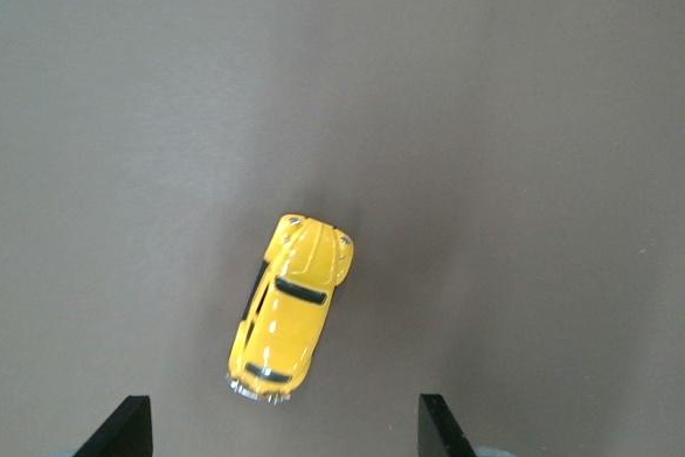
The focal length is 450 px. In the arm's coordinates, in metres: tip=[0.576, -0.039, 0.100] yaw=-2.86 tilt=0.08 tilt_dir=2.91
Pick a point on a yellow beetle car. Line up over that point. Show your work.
Yellow beetle car: at (306, 262)
Spot straight below the gripper: (284, 329)
Error right in the picture ≈ 0.013 m
Error up in the picture ≈ 0.035 m
Picture right, in the arm's axes = (cos(yaw), sin(yaw)) = (cos(-2.86), sin(-2.86)) = (-0.961, -0.278)
Picture up, in the arm's axes = (-sin(yaw), cos(yaw)) = (0.278, -0.961)
Move = error right × picture right + error up × picture up = 0.013 × (-0.961, -0.278) + 0.035 × (0.278, -0.961) = (-0.003, -0.037) m
New position = tip + move = (0.576, -0.039) + (-0.003, -0.037) = (0.573, -0.076) m
Length of the move = √((-0.003)² + (-0.037)²) = 0.037 m
Lined up to begin with (within 0.02 m)? 0.037 ≥ 0.02, so no
